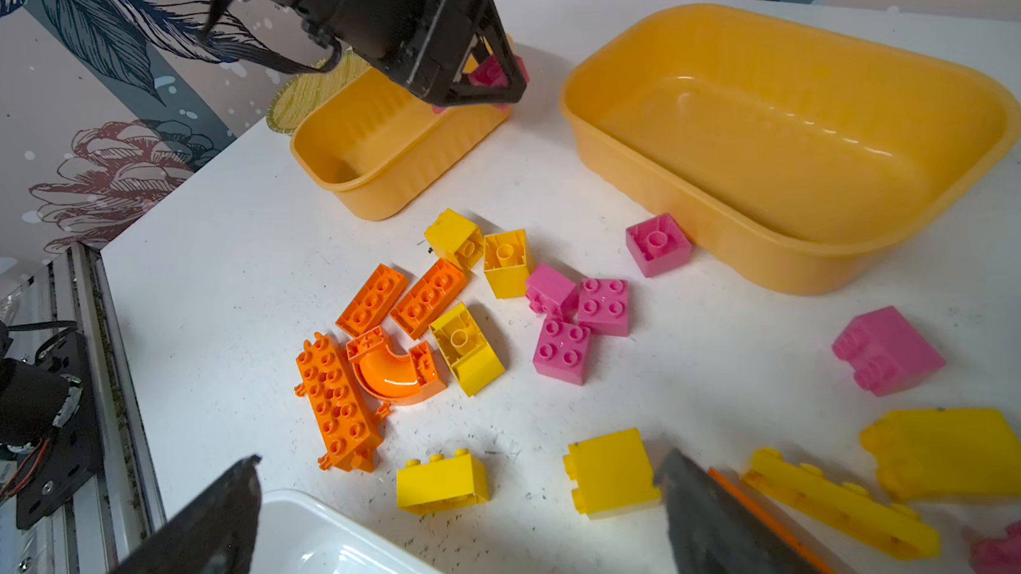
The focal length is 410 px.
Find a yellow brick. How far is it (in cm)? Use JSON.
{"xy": [611, 478], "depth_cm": 21.0}
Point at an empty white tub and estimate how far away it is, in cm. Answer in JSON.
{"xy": [363, 573], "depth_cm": 24.7}
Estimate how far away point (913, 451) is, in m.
0.18
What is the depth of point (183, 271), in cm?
48.9
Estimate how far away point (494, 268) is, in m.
0.30
